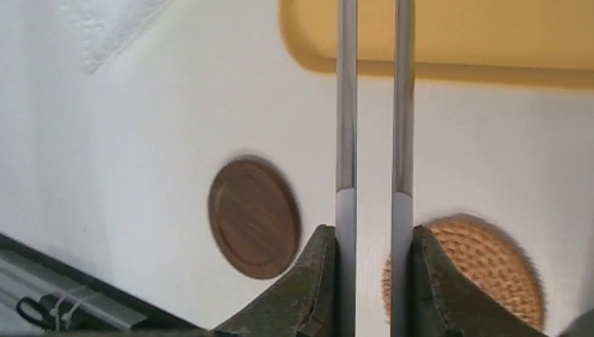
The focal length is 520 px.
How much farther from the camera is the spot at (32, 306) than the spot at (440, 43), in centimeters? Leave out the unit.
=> 31.8
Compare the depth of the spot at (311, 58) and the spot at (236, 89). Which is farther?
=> spot at (236, 89)
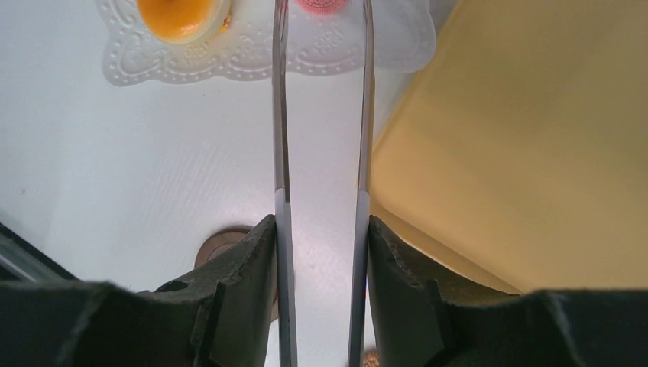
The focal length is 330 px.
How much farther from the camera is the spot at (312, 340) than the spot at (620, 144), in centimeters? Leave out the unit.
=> 7.9
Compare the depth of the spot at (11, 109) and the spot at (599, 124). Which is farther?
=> spot at (11, 109)
